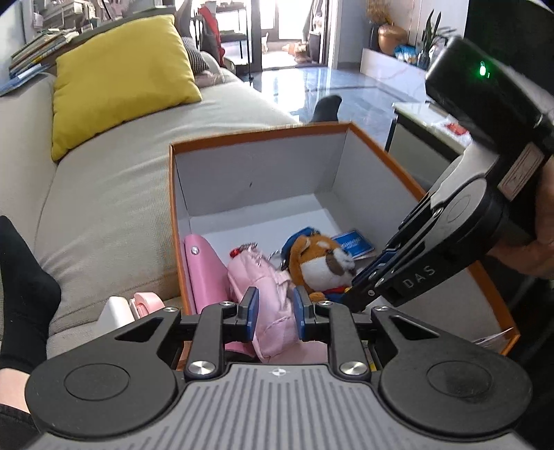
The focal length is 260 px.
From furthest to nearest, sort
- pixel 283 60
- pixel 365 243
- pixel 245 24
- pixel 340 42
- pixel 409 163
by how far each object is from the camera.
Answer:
pixel 283 60, pixel 340 42, pixel 245 24, pixel 409 163, pixel 365 243

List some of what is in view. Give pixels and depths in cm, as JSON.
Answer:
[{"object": "beige sofa", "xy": [104, 194], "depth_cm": 35.4}]

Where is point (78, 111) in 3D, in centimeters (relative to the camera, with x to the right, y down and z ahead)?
(-52.3, -32.0, 46.3)

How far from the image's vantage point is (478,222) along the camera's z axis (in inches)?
3.28

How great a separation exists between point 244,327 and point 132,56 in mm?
775

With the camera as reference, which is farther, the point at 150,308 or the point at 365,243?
the point at 365,243

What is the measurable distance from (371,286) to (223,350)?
123 mm

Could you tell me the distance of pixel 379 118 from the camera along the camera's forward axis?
160.1 centimetres

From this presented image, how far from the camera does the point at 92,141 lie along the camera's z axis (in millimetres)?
487

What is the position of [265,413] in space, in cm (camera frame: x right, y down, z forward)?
(-0.3, 3.7, 4.5)

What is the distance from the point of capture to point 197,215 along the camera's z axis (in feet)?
1.043

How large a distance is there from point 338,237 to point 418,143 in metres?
0.550

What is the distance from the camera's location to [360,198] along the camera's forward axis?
1.001 feet

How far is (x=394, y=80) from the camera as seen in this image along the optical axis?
190.9 cm

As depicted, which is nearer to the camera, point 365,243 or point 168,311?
point 168,311

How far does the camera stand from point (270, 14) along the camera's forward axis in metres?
2.535

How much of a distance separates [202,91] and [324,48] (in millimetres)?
2390

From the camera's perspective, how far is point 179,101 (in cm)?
56.1
